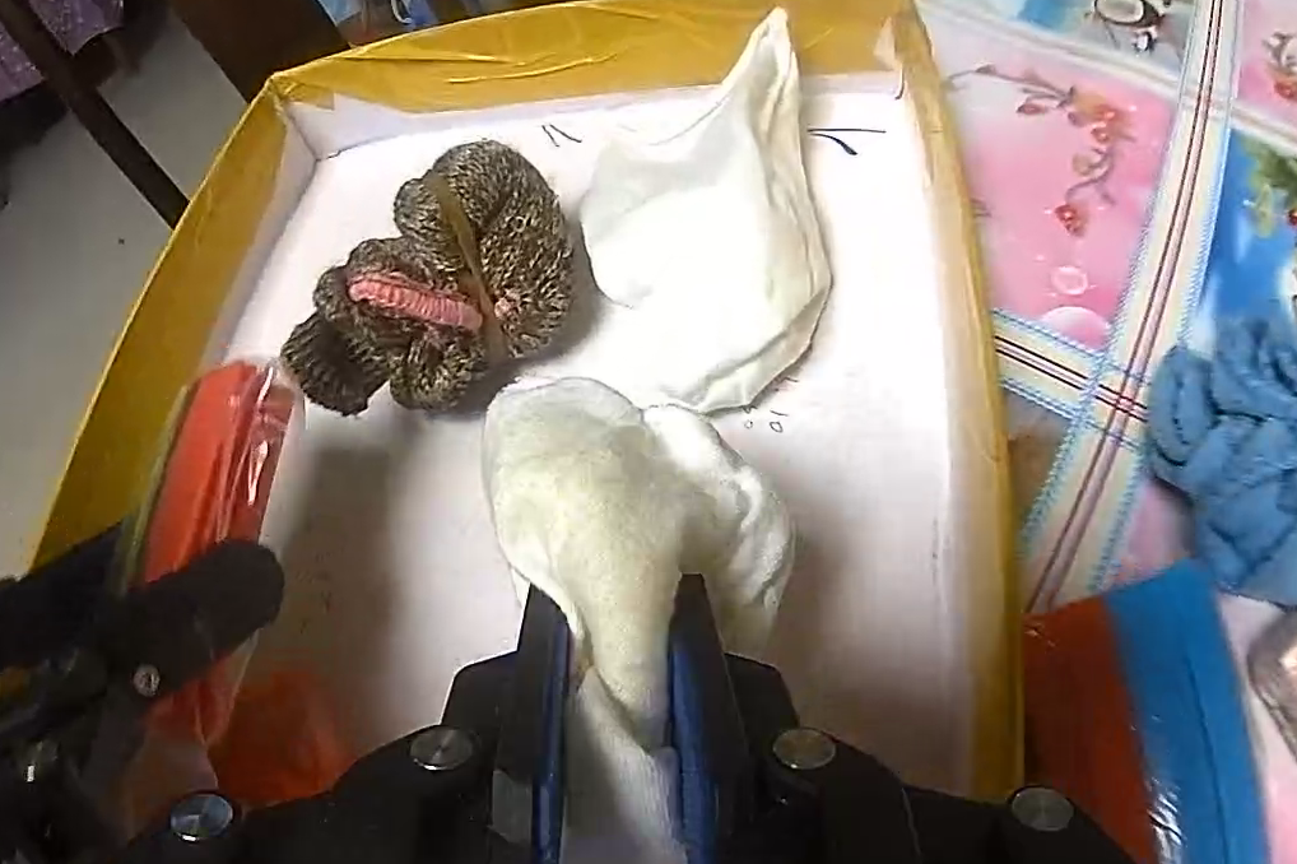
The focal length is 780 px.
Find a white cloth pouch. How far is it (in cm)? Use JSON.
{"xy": [726, 252], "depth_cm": 18.0}
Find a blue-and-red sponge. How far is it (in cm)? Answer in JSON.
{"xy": [1160, 737], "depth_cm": 11.0}
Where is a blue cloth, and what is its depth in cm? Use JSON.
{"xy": [1249, 475], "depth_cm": 12.2}
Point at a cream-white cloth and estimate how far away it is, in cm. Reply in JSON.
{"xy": [618, 507], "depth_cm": 11.1}
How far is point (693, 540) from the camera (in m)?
0.115
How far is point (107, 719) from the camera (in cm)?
9.9
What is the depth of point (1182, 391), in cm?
14.4
